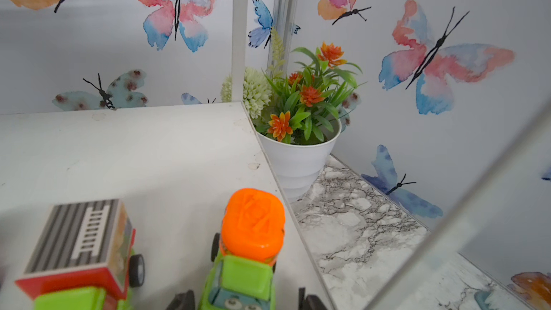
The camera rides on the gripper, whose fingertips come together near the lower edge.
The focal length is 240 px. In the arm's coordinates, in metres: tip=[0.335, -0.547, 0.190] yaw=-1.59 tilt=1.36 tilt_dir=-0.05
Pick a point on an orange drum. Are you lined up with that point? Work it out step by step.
Orange drum: pixel (253, 224)
Spot straight below the gripper: (244, 303)
Offset right in the picture ≈ 0.001 m
Offset up in the picture ≈ 0.016 m
Picture right, in the arm's axes = (cos(yaw), sin(yaw)) = (cos(-1.59), sin(-1.59)) = (-0.019, -1.000)
Picture up, in the arm's axes = (-sin(yaw), cos(yaw)) = (1.000, -0.019)
Move = offset right * picture right + offset up * picture up = 0.001 * (-0.019, -1.000) + 0.016 * (1.000, -0.019) = (0.016, -0.001) m
New position = tip + move = (0.335, -0.547) + (0.016, -0.001) = (0.351, -0.548) m
Length of the move = sqrt(0.016^2 + (-0.001)^2) = 0.016 m
Lined up (within 0.02 m)? 0.016 < 0.02, so yes
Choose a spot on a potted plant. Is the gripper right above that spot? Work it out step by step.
Potted plant: pixel (300, 149)
Spot straight below the gripper: (244, 303)
Offset right in the picture ≈ 0.068 m
Offset up in the picture ≈ 0.172 m
Picture right, in the arm's axes = (cos(yaw), sin(yaw)) = (cos(-1.59), sin(-1.59)) = (-0.019, -1.000)
Picture up, in the arm's axes = (-sin(yaw), cos(yaw)) = (1.000, -0.019)
Move = offset right * picture right + offset up * picture up = 0.068 * (-0.019, -1.000) + 0.172 * (1.000, -0.019) = (0.171, -0.071) m
New position = tip + move = (0.335, -0.547) + (0.171, -0.071) = (0.506, -0.618) m
Length of the move = sqrt(0.171^2 + (-0.071)^2) = 0.185 m
Lined up (within 0.02 m)? 0.185 >= 0.02, so no
